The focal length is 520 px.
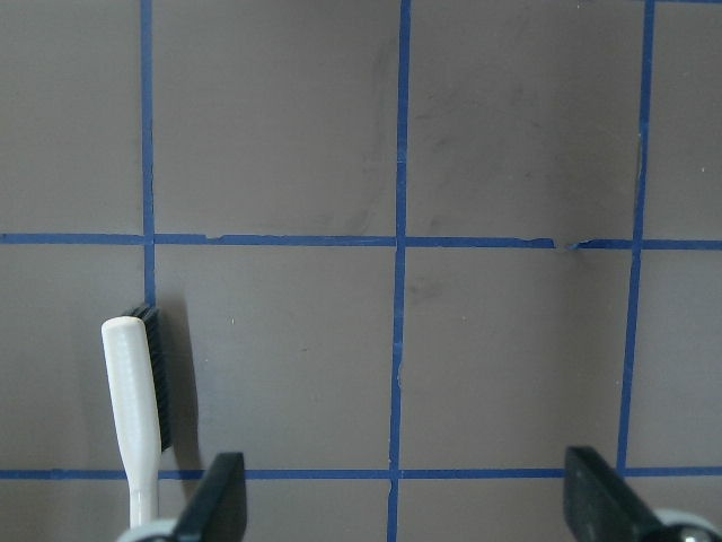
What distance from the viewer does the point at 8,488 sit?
1.713 ft

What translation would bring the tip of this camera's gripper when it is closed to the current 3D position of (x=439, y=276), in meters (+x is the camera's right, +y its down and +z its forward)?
(0.060, -0.051, 0.354)

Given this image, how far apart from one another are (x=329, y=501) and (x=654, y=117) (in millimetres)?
500

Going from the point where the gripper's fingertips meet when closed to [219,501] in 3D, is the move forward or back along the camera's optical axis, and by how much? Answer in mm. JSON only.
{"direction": "back", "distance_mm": 41}

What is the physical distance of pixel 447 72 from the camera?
49.6 cm

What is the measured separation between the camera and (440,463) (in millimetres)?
533

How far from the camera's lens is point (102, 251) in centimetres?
50.0

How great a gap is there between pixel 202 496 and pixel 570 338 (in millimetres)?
472

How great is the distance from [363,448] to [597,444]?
0.241 m

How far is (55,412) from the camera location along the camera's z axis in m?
0.515

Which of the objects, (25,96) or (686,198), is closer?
(25,96)

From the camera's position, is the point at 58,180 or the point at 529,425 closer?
the point at 58,180

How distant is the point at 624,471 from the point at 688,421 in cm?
8.4

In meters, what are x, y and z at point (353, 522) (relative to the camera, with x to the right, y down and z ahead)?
(-0.015, 0.262, 0.536)

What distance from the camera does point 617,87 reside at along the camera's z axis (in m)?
0.502

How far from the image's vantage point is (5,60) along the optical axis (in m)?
0.477

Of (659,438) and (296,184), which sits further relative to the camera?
(659,438)

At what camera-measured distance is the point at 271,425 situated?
52.3 cm

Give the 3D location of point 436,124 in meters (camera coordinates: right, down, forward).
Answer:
(0.065, -0.137, 0.500)

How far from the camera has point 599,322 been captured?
524mm

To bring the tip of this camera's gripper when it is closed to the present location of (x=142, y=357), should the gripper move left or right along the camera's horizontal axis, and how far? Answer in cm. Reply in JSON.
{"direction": "left", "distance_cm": 20.9}

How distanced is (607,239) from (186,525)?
0.498 metres

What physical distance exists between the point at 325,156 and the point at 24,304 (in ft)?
1.066

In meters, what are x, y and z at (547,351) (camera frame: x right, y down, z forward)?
(0.181, 0.085, 0.525)

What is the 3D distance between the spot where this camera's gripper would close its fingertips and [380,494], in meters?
0.412
